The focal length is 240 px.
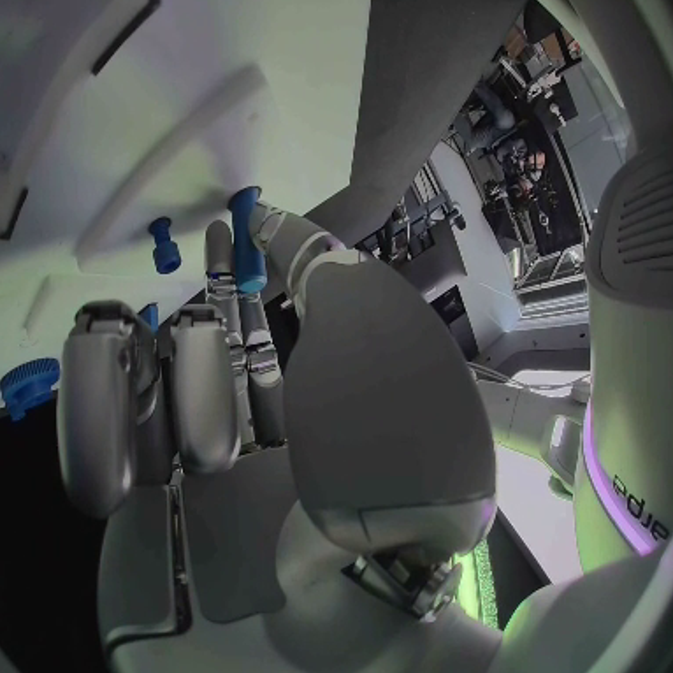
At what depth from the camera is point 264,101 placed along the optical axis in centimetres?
7.2

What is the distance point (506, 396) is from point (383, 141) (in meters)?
0.397

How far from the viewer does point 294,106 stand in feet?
0.283

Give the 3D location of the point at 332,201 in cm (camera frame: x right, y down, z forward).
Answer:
(-0.2, -11.7, 23.9)

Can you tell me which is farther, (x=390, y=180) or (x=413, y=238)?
(x=413, y=238)

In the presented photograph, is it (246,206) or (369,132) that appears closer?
(246,206)

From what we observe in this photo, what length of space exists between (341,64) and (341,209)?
8.40 inches

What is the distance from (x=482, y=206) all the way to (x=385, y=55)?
10.872ft

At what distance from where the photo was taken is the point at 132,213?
6.9 cm

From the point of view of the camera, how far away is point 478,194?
2.519m

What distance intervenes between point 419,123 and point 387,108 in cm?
7.1

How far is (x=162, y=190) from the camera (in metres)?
0.072

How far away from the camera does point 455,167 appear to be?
7.998 ft

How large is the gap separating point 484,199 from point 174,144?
11.191 ft

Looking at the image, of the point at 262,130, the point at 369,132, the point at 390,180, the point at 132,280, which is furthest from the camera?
the point at 390,180

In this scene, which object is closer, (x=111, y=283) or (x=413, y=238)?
(x=111, y=283)

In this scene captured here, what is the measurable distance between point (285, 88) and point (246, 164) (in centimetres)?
3.7

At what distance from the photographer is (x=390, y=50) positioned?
8.3cm

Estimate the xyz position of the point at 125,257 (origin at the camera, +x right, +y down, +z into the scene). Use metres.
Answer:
(-0.109, -0.031, 0.088)

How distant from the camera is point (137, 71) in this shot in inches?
1.29

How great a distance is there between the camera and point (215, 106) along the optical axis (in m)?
0.059

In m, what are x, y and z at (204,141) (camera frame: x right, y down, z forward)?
(-0.049, -0.059, 0.068)

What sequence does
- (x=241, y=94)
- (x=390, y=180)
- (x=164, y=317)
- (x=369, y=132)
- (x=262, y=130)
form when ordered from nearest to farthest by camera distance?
(x=241, y=94) < (x=262, y=130) < (x=369, y=132) < (x=164, y=317) < (x=390, y=180)
